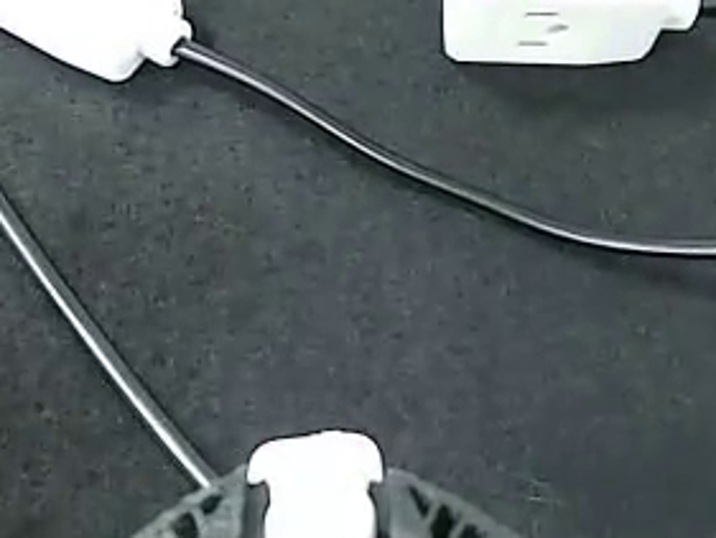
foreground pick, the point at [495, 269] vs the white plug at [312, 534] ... the white plug at [312, 534]
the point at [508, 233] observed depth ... 25.7 centimetres
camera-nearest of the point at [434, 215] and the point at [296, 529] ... the point at [296, 529]
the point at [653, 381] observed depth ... 23.6 centimetres
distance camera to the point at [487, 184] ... 26.3 centimetres
